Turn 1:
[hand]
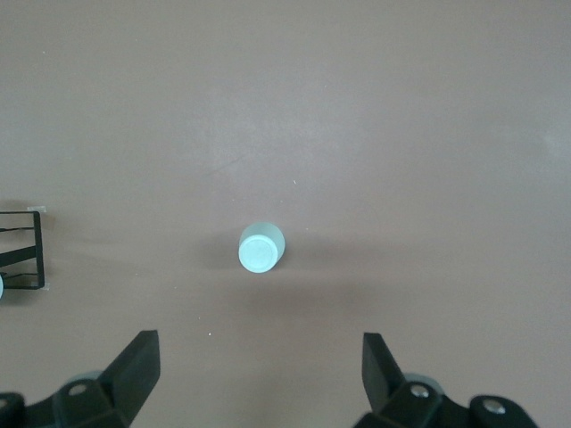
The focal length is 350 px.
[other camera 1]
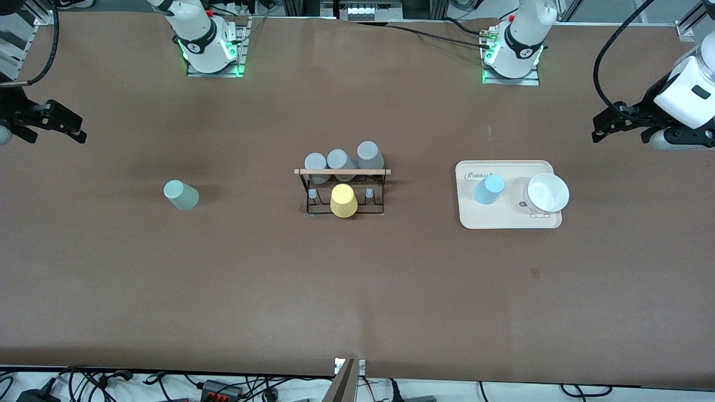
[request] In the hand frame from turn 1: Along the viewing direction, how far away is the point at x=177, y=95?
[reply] 21.7 inches.
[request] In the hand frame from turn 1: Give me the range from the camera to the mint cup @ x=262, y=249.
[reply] 19.6 inches.
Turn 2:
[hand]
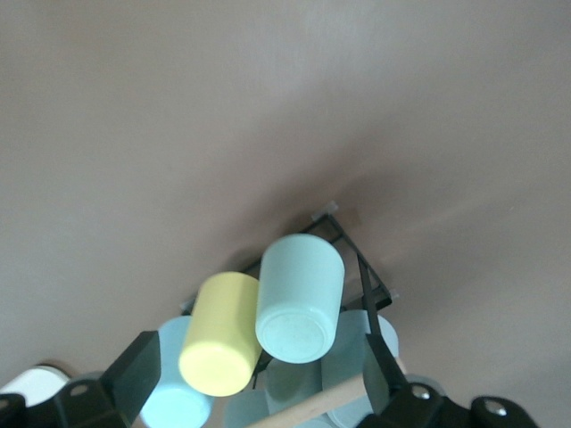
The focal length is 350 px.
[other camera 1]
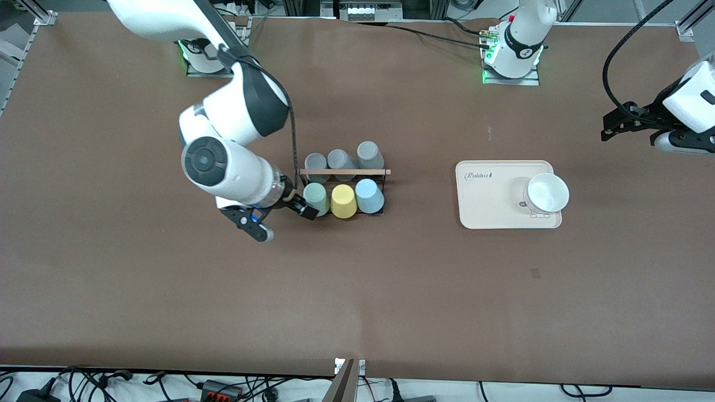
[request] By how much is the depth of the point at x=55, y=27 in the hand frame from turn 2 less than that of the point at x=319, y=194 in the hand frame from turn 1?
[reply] 9.3 inches.
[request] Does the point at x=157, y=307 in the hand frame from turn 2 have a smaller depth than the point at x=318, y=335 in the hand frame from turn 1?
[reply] Yes.
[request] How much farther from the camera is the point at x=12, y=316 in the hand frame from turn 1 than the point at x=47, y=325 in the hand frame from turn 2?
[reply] 4.7 inches.
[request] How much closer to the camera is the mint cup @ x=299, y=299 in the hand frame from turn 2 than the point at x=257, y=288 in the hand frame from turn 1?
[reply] 13.7 inches.
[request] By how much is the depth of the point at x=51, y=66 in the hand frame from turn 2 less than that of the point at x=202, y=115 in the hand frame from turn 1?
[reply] 8.2 inches.
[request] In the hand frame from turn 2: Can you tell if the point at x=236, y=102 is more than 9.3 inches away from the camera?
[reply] Yes.
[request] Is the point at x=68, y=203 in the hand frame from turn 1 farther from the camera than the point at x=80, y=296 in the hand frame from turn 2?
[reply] Yes.
